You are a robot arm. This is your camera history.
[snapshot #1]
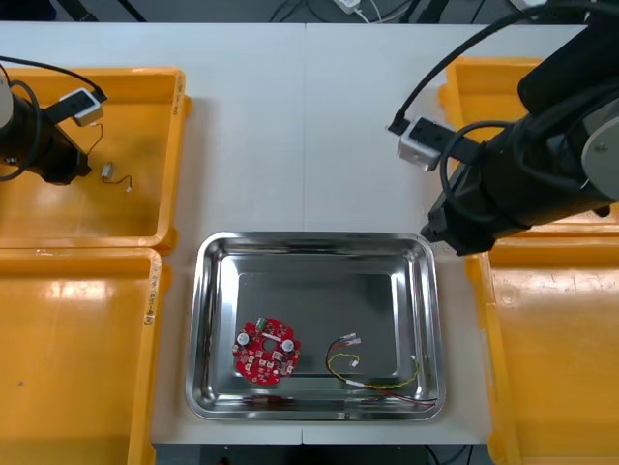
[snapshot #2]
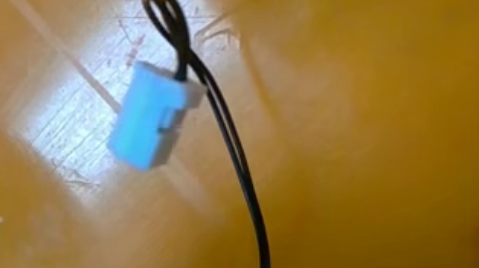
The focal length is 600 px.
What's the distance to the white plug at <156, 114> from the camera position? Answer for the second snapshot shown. around 9.9 cm
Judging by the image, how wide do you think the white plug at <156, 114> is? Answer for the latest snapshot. around 1.0 cm
